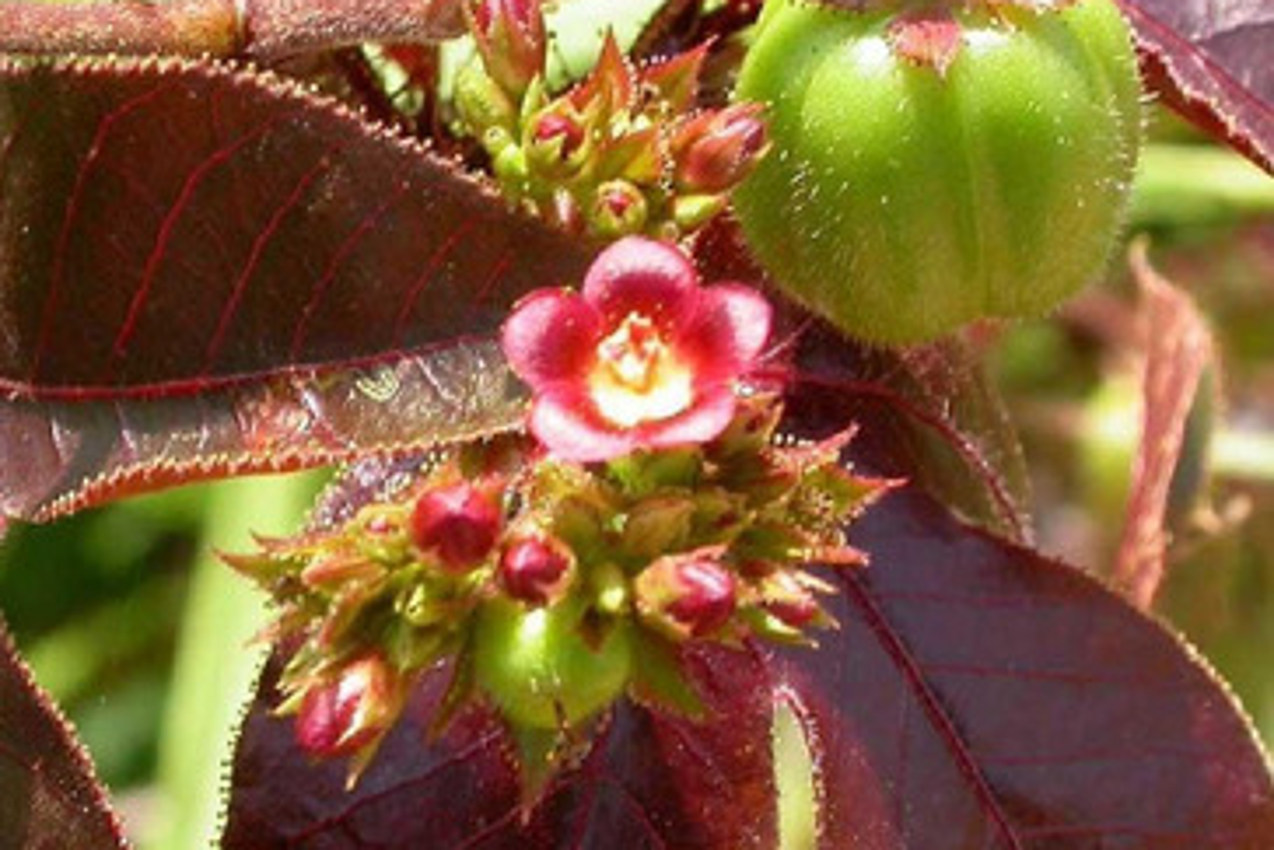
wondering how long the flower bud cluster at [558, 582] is It's about 17 mm long.
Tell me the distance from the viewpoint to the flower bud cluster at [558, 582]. It's 113 mm away.
